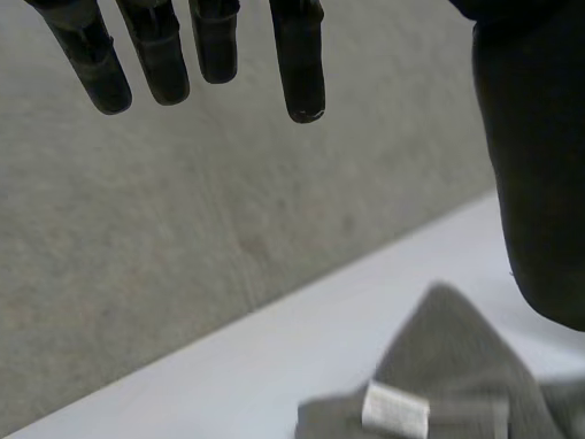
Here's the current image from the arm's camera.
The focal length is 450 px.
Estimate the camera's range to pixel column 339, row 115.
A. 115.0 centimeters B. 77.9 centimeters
B
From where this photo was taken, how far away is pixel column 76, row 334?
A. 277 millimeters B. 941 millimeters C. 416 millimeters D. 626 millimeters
D
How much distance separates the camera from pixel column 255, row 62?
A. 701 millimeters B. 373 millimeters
A
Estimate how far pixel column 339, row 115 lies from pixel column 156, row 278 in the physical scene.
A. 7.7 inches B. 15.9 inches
B
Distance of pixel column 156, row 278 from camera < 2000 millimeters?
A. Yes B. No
A
